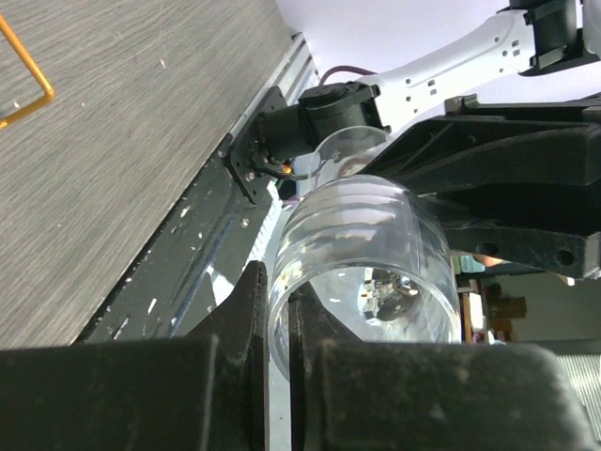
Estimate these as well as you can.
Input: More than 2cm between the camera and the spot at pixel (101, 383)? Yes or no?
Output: Yes
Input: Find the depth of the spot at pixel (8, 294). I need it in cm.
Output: Its depth is about 22.4cm.
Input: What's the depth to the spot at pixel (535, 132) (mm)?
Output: 168mm or so.
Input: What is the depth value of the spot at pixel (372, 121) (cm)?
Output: Roughly 45.4cm from the viewpoint.
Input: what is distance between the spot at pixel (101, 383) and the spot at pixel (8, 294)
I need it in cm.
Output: They're about 24.5cm apart.
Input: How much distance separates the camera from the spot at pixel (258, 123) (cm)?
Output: I'd estimate 50.2cm.
